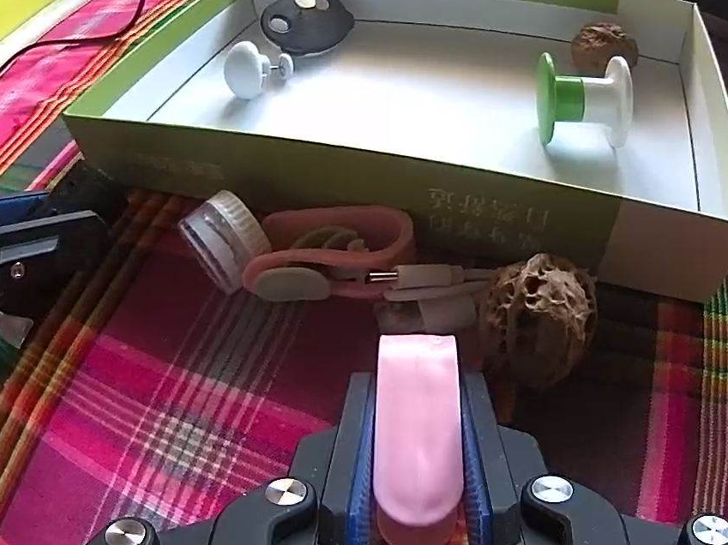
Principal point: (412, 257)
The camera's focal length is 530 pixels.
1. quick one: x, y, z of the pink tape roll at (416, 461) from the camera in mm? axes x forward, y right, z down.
[97, 1, 39]
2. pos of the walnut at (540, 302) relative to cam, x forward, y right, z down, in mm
[114, 29, 10]
